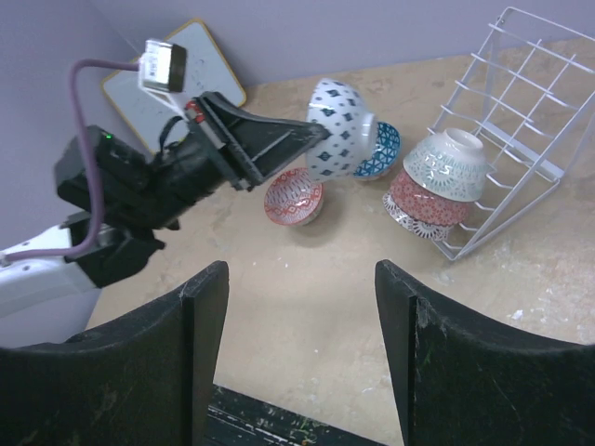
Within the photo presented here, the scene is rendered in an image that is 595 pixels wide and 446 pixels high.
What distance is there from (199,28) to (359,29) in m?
0.364

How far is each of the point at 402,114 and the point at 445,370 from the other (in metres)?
0.696

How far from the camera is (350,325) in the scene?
57.8cm

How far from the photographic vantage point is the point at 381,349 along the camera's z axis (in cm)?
54.3

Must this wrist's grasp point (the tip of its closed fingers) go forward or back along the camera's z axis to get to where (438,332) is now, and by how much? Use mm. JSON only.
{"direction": "back", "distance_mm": 68}

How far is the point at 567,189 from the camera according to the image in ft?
1.724

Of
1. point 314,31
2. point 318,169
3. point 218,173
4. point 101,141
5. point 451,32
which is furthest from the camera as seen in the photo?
point 314,31

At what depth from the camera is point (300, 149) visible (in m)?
0.356

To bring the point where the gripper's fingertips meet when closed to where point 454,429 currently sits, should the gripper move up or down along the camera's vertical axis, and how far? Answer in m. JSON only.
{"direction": "down", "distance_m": 0.027}

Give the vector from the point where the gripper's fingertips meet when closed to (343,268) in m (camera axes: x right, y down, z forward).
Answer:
(0.069, 0.052, 0.475)

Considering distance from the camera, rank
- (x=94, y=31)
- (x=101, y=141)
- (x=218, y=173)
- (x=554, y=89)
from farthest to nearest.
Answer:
(x=94, y=31) > (x=554, y=89) > (x=218, y=173) > (x=101, y=141)

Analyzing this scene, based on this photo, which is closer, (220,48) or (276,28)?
(276,28)

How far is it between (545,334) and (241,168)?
0.435 metres

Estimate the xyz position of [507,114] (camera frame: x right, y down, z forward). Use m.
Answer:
(0.345, -0.193, 0.614)

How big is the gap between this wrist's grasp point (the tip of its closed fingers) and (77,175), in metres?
0.253

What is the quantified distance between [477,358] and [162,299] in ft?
0.258

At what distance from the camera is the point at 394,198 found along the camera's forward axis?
512 millimetres

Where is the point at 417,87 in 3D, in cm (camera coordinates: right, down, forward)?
(22.5, -27.8, 71.8)

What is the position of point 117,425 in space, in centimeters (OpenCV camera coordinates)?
(-3.3, 3.5, 6.4)

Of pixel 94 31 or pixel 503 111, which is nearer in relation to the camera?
pixel 503 111

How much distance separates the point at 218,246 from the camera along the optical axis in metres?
0.764

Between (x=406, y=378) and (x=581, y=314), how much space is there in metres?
0.482

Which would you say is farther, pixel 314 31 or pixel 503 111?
pixel 314 31

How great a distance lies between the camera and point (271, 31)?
78.9cm

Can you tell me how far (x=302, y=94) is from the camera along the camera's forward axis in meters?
0.854

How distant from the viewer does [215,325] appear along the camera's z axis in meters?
0.123

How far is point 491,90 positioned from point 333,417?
591mm
